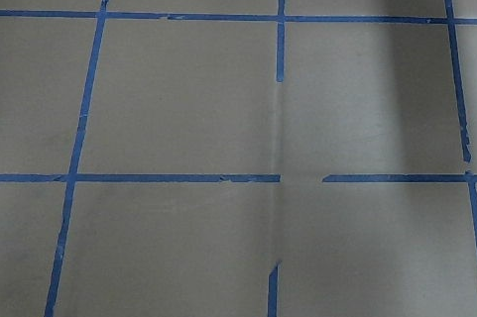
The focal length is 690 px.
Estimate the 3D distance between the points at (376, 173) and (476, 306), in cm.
19.3
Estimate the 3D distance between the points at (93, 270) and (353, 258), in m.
0.299
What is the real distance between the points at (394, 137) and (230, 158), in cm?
20.9
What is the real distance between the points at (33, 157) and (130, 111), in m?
0.128
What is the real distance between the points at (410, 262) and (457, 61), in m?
0.287
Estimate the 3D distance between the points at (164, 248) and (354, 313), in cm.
23.2
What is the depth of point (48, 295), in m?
0.770
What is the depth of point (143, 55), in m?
0.933
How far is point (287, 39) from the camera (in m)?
0.952
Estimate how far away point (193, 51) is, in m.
0.938
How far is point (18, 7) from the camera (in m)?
0.957
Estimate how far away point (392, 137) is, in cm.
88.8
